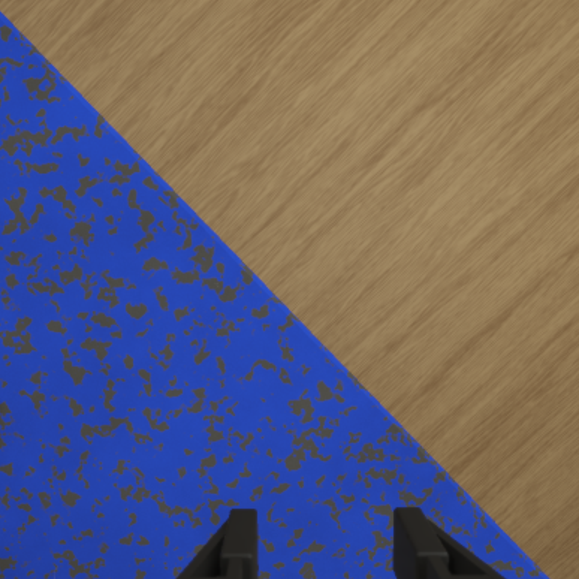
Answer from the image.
To touch the surface at x=174, y=356, the robot must shift its gripper 6.0 cm to the left, 2.5 cm up and 12.2 cm forward.
